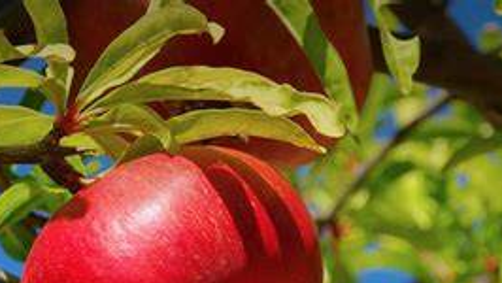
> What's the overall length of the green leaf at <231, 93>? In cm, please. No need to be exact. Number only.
7
